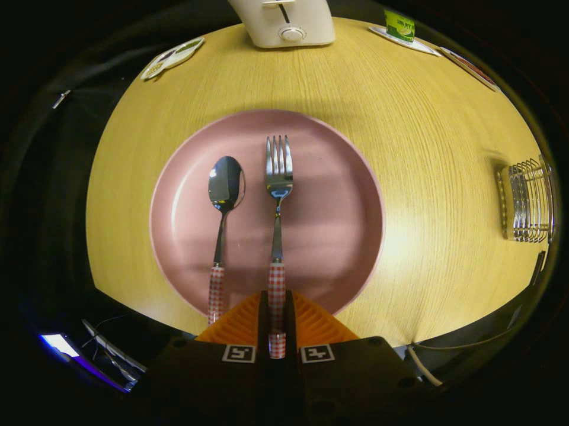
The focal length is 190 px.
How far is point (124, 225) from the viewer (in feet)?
0.702

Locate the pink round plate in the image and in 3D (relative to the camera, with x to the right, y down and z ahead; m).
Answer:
(345, 236), at (0.048, 0.021, 0.145)

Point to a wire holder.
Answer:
[530, 201]

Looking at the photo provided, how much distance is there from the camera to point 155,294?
191 millimetres

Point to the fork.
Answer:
(277, 225)

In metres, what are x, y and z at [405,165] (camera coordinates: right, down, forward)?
(0.108, -0.049, 0.145)

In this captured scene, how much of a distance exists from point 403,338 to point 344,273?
0.111 m

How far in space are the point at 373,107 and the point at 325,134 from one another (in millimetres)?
79

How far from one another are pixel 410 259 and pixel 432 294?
0.167 ft

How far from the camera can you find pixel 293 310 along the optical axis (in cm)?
11.0

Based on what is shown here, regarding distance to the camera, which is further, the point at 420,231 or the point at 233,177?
the point at 233,177

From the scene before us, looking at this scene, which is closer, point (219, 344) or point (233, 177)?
point (219, 344)

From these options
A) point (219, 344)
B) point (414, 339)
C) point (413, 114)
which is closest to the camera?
point (219, 344)

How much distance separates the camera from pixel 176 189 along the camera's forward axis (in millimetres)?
178

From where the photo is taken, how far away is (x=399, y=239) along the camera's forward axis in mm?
140

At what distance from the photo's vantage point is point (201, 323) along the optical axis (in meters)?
0.172

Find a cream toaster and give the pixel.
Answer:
(283,23)

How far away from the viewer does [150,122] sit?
0.724 ft

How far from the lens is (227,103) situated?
0.632 feet

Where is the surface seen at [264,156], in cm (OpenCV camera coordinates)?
(-1.8, -5.9, 16.9)
